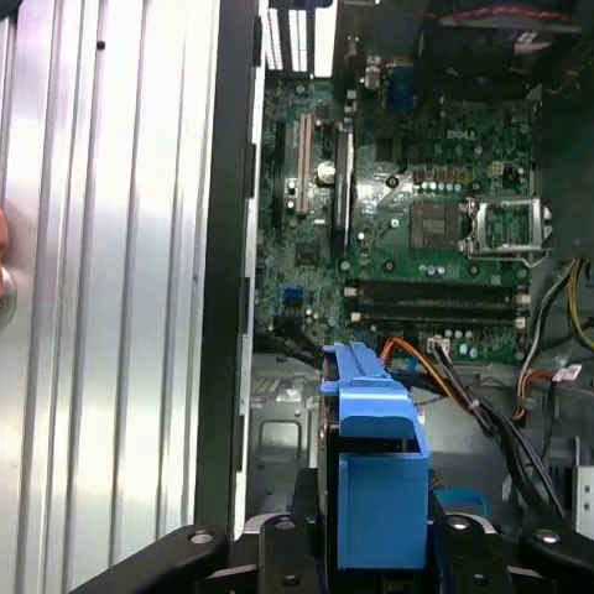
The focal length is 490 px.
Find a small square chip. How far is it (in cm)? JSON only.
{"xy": [434, 225], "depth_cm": 43.2}
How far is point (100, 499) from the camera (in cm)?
43.0
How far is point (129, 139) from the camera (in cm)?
44.6
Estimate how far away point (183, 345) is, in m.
0.439
